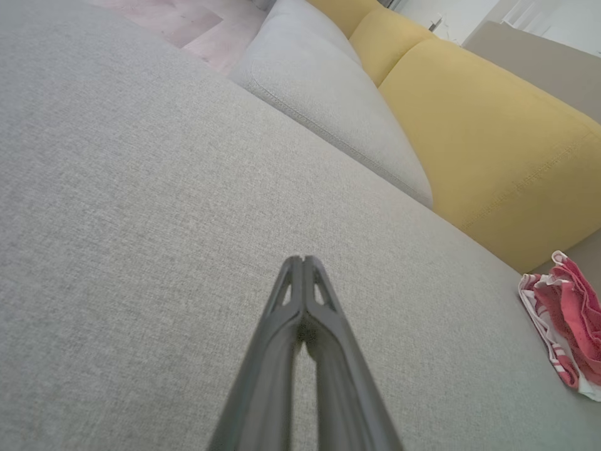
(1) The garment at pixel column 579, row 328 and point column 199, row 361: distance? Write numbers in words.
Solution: four hundred fifty-five millimetres
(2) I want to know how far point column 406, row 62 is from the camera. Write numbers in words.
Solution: one thousand four hundred fourteen millimetres
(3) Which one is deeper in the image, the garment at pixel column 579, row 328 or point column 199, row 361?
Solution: the garment at pixel column 579, row 328
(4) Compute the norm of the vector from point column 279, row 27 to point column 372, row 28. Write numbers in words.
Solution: one thousand three hundred twenty-four millimetres
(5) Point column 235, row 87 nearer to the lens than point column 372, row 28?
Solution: yes
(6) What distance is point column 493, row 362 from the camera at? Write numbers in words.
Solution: two hundred ninety millimetres
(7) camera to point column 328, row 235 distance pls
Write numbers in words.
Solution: two hundred seventy-one millimetres
